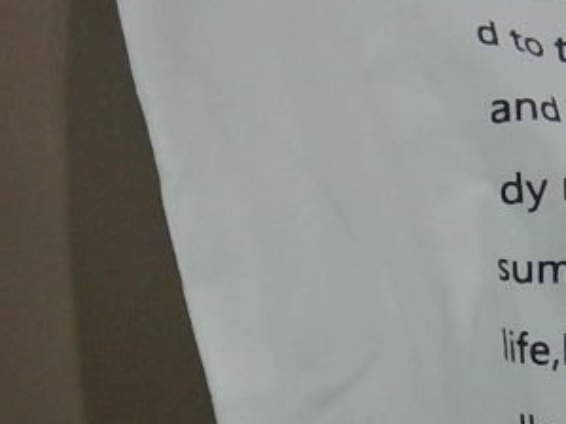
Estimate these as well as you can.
Question: From the camera's point of view, is pixel x=161, y=70 more than 48cm away? (yes/no)
Answer: no

Question: Pixel x=328, y=337 — depth? I need it in cm.
Answer: Estimated at 22.2cm.

Question: Find the distance between pixel x=82, y=320 and the camera. I need it in cm.
Answer: About 23.7cm from the camera.

Question: what is distance of pixel x=167, y=364 to the camera
I need it in cm.
Answer: The camera is 23.5cm from pixel x=167, y=364.

Question: Estimate the true distance between pixel x=167, y=364 and pixel x=512, y=264. I need it in cm.
Answer: Roughly 9.7cm in a straight line.

Question: please estimate depth for pixel x=99, y=158
I need it in cm.
Answer: Its depth is about 24.9cm.

